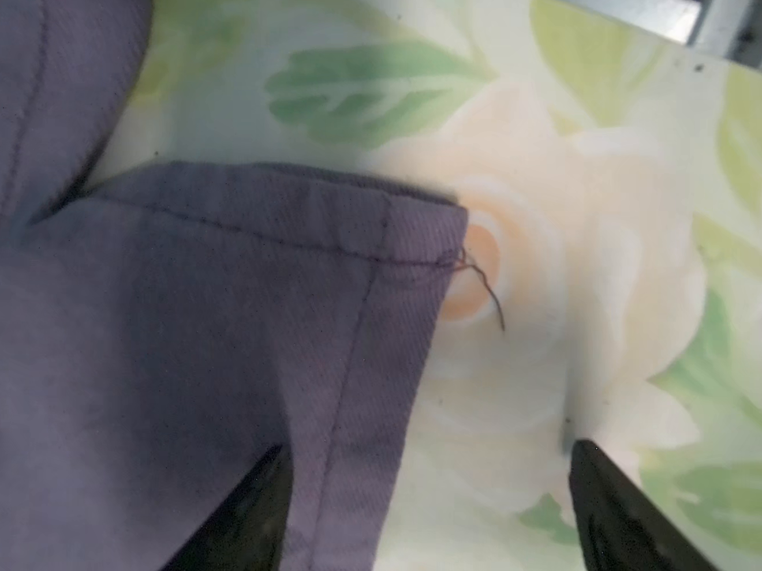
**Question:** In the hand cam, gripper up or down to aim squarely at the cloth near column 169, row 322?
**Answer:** Up

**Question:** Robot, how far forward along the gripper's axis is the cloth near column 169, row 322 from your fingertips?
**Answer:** 1.0 cm

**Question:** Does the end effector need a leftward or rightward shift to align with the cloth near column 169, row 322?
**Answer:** Left

